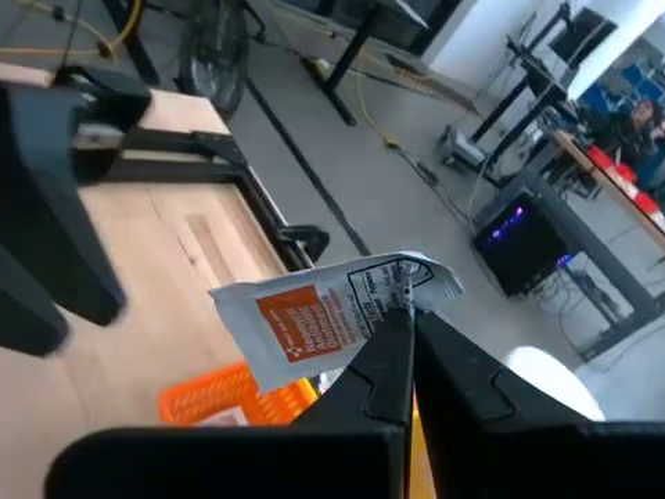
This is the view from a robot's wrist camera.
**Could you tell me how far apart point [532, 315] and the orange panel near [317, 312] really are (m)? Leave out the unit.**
2.900

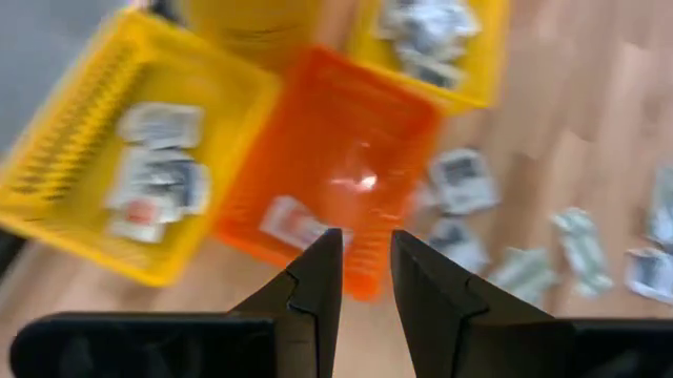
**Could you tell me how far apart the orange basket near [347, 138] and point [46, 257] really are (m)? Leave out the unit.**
0.238

